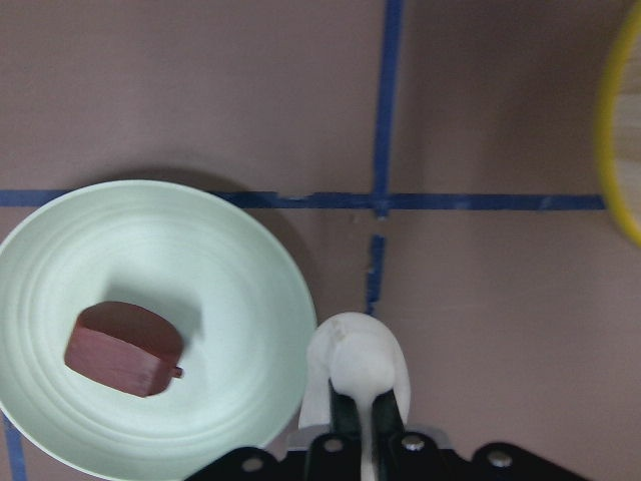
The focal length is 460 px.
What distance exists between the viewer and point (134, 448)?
307 millimetres

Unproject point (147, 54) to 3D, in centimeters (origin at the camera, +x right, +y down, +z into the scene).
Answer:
(-9.7, -10.4, 25.6)

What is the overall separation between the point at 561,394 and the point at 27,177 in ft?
1.246

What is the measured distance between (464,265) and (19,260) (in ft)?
0.881

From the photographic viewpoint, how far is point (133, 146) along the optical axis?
269 mm

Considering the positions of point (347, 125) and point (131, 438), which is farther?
point (131, 438)

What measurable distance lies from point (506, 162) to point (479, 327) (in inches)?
4.36

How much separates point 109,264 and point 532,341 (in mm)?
282

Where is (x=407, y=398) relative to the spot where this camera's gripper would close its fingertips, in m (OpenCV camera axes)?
(0.018, -0.001, 0.007)

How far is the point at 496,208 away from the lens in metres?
0.293

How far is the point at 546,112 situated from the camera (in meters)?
0.279

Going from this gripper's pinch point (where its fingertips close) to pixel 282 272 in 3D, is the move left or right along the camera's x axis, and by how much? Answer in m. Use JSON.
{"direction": "left", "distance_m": 0.036}

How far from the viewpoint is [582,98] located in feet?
0.912

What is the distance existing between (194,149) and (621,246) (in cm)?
28.0

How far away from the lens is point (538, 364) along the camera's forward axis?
32.6cm

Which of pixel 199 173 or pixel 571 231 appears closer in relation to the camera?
pixel 199 173

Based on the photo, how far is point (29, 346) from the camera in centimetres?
28.7

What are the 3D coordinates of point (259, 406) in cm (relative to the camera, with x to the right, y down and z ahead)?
(-4.1, 10.7, 30.4)

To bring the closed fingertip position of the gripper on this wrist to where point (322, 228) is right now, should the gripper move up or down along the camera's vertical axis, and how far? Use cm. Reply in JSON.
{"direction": "up", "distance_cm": 6.6}

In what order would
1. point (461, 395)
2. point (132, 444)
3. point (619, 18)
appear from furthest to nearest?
point (461, 395) > point (132, 444) > point (619, 18)

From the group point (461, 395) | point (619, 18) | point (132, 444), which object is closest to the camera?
point (619, 18)

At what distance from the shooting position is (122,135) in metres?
0.267

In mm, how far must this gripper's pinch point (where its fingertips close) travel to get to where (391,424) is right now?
35

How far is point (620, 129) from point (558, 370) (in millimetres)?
168

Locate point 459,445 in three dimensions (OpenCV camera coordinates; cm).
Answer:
(9.9, 14.9, 34.0)

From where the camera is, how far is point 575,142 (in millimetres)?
285

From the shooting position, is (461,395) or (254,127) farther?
(461,395)
